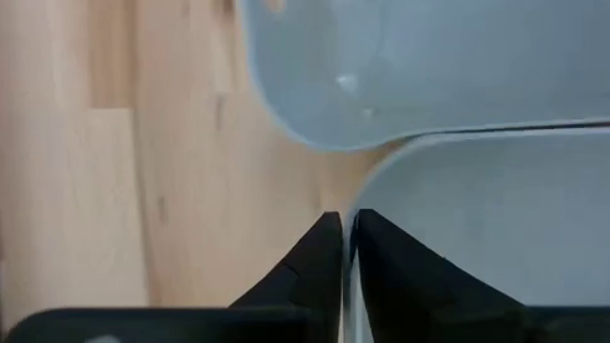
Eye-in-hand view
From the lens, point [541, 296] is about 6.5 inches away.
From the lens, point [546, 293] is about 6.5 inches away.
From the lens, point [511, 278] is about 6.5 inches away.
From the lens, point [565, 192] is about 6.1 inches away.
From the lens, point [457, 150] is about 6.3 inches away.
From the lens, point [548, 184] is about 6.1 inches away.
